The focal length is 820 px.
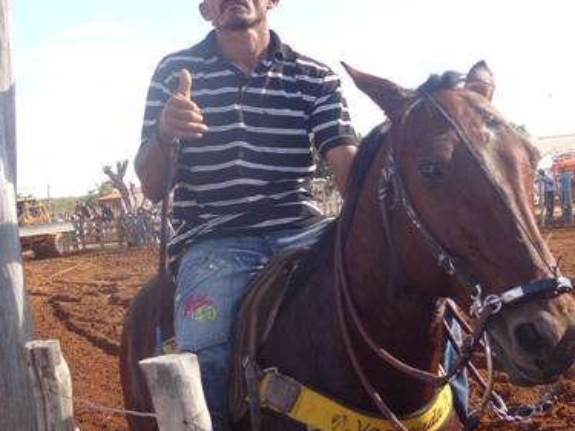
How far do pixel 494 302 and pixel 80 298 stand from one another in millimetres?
17460

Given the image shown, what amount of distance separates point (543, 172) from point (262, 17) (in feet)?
103

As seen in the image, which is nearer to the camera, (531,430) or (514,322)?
(514,322)

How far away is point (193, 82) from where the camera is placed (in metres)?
3.61

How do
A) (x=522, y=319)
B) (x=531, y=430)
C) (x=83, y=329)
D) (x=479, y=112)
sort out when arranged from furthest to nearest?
(x=83, y=329), (x=531, y=430), (x=479, y=112), (x=522, y=319)

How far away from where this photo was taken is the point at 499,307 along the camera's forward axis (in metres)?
2.23

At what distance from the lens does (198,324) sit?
10.5 ft

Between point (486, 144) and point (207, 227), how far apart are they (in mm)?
1475

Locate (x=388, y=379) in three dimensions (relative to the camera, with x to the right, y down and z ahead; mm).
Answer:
(357, 577, 2906)

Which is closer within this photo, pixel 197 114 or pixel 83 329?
pixel 197 114

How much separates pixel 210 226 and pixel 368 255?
0.92 metres

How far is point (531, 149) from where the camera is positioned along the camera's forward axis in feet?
8.48

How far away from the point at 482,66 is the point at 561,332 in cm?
115

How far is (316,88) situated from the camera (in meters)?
3.72

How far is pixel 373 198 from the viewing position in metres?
2.90

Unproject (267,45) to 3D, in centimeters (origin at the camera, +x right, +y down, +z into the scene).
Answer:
(-9, -78, 376)

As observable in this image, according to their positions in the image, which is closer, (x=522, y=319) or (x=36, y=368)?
(x=522, y=319)

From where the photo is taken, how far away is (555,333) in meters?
2.14

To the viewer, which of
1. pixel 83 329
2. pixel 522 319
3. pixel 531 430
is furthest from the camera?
pixel 83 329

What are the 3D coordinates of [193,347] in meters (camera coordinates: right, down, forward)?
(-0.35, 0.50, 3.19)

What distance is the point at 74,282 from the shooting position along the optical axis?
22661mm

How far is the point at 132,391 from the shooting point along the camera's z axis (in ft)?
14.2

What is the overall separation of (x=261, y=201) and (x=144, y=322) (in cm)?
108
